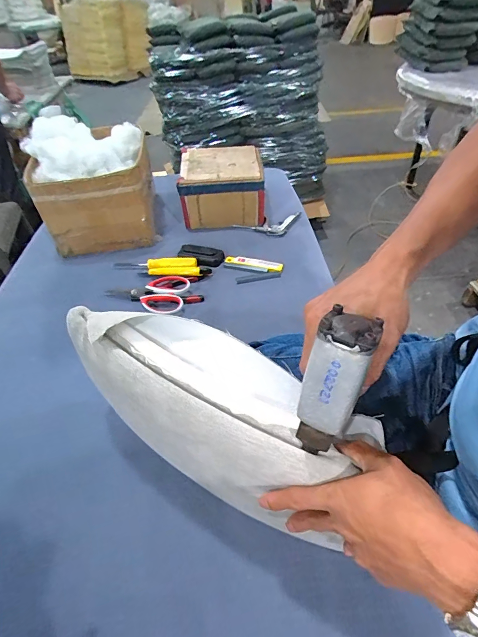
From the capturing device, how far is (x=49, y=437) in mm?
542

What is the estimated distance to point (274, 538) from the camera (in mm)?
439

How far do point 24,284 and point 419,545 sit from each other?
0.850 metres

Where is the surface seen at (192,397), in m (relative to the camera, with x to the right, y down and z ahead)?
(-0.046, 0.078, 0.355)

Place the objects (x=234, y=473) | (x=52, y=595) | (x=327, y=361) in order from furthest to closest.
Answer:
1. (x=52, y=595)
2. (x=234, y=473)
3. (x=327, y=361)

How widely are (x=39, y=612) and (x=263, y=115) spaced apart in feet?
7.152

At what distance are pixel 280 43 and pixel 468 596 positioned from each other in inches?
86.41

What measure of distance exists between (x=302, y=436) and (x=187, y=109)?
2.084 m

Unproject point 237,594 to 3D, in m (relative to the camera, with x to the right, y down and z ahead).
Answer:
(-0.001, 0.312, 0.406)

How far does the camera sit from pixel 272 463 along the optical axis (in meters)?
0.329

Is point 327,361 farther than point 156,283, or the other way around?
point 156,283

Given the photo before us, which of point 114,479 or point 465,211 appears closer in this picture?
point 465,211

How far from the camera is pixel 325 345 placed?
0.256 m

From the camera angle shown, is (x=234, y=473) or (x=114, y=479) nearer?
(x=234, y=473)

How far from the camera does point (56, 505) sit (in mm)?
488

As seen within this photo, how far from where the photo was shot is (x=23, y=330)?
70.3 centimetres

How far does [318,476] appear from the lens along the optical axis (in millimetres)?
316

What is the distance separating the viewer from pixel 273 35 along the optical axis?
1.772 meters

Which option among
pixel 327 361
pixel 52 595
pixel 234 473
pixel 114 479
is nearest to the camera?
pixel 327 361

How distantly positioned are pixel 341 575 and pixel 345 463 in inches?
7.74

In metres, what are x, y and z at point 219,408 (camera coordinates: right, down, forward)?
(-0.019, 0.087, 0.349)

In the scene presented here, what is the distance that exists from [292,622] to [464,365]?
0.337 meters

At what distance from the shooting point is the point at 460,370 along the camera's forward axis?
40.2cm
